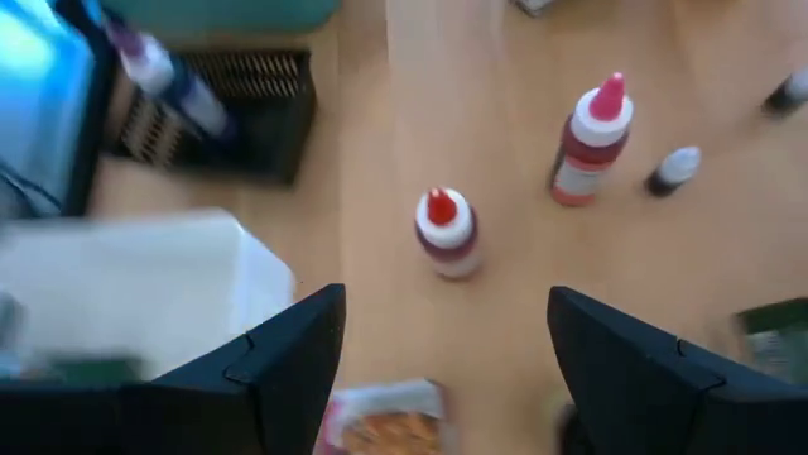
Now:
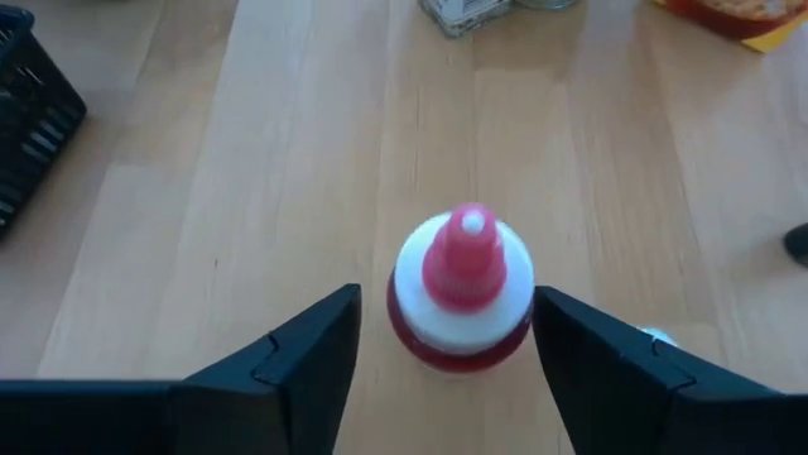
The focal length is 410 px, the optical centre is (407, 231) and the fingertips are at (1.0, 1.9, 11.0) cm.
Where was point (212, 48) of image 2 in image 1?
[378, 52]
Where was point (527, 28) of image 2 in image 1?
[582, 0]
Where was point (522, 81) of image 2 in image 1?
[585, 36]
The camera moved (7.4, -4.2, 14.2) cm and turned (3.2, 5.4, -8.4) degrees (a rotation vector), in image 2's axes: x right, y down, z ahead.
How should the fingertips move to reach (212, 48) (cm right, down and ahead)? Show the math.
Same point in image 1: (378, 52)
Lens distortion: small
With the camera's turn undone = (378, 52) rotated by (-3.2, -5.4, 8.4) degrees = (365, 72)
Shift in x = 365 - 212 = 153 px
Pixels from centre = 365 - 407 = -42 px
Depth = (focal length * move right - pixels from centre * move ahead) / shift = (410 * 7.4 - (-42) * 14.2) / 153 = (3034 - (-596.4)) / 153 = 3630.4 / 153 = 23.7 cm
Right of the camera ~ -11.4 cm
Down from the camera ~ -10.7 cm
From the fingertips = (right, down, depth) - fingertips = (-11.4, -10.7, 23.7) - (1.0, 1.9, 11.0) = (-12.4, -12.6, 12.7) cm
Would the fingertips close on that exact spot? no
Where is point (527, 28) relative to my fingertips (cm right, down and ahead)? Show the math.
Same point in image 1: (582, 0)
Lens distortion: small, but the parallax is too slight for a reliable depth
Depth by eye ~ 22.5 cm
Right of the camera ~ 6.6 cm
Down from the camera ~ -11.3 cm
From the fingertips = (right, down, depth) - fingertips = (6.6, -11.3, 22.5) - (1.0, 1.9, 11.0) = (5.6, -13.2, 11.5) cm
Would the fingertips close on that exact spot? no
